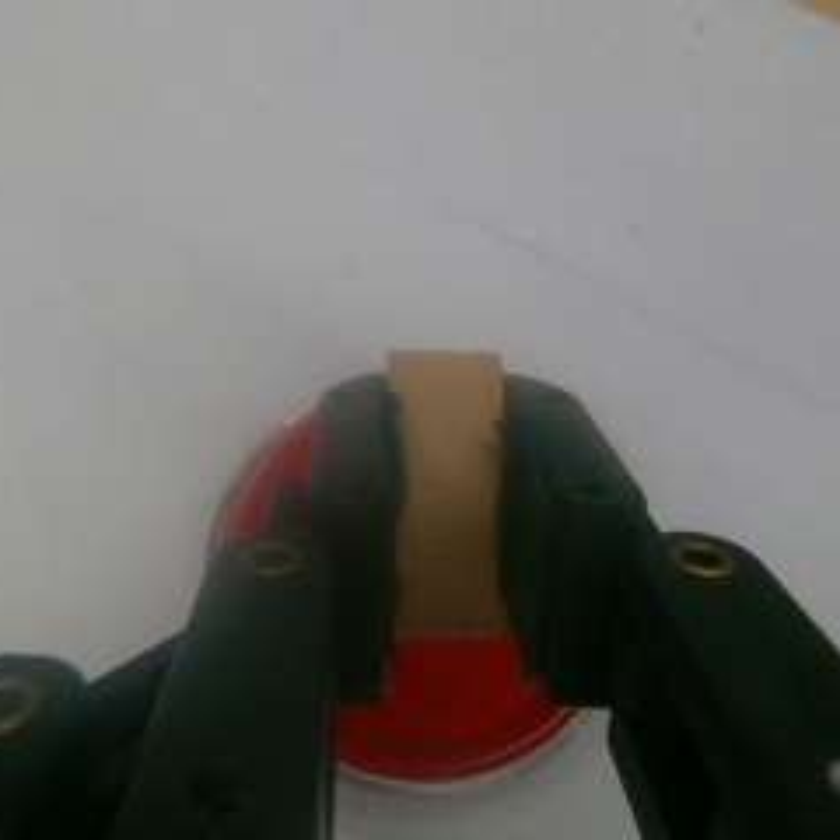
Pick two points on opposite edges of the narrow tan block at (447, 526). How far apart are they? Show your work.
Actual span: about 3.5 cm
Edges: (445, 354), (449, 630)
Span in pixels = sqrt((449 - 445)^2 + (630 - 354)^2) = 276 px
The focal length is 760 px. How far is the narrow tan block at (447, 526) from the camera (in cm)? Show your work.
Depth = focal length * actual span / span in pixels = 760 * 3.5 / 276 = 9.6 cm
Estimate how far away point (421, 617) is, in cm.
9.0
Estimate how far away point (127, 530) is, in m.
0.16
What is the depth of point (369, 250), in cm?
19.5
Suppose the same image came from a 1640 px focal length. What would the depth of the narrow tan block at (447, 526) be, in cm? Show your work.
Depth = focal length * actual span / span in pixels = 1640 * 3.5 / 276 = 20.8 cm
